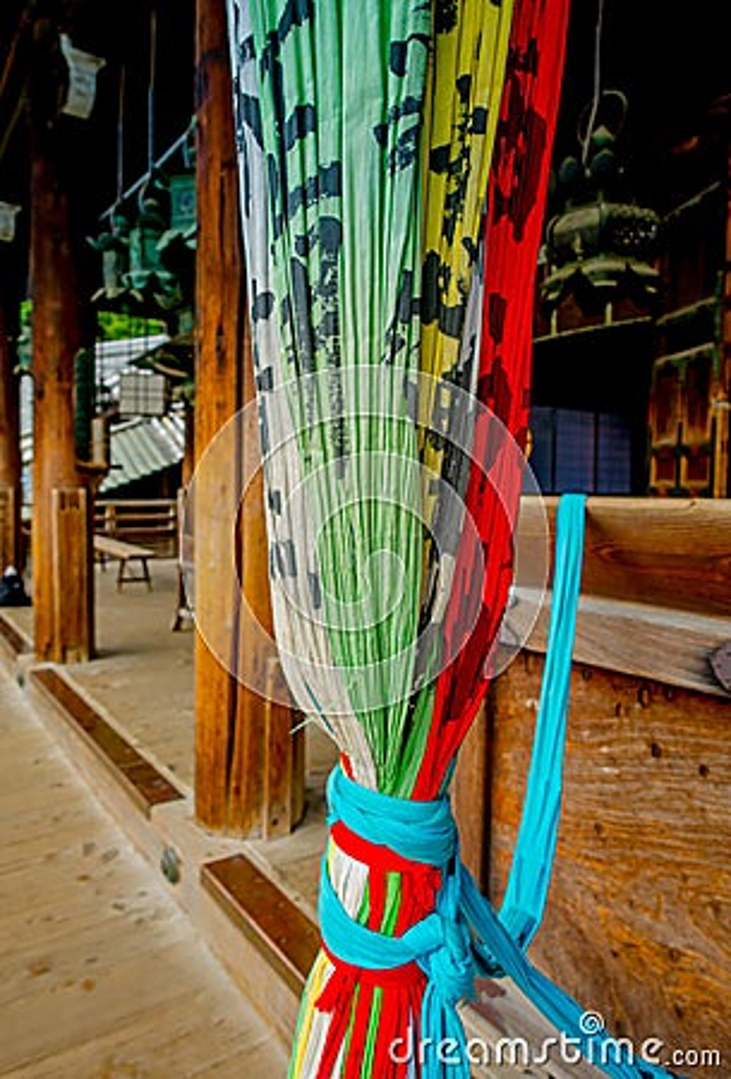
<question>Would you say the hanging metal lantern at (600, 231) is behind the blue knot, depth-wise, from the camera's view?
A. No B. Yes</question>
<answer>B</answer>
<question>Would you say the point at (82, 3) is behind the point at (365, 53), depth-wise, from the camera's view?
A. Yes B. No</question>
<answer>A</answer>
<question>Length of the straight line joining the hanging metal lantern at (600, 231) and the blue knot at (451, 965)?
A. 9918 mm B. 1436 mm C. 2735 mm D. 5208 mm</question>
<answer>B</answer>
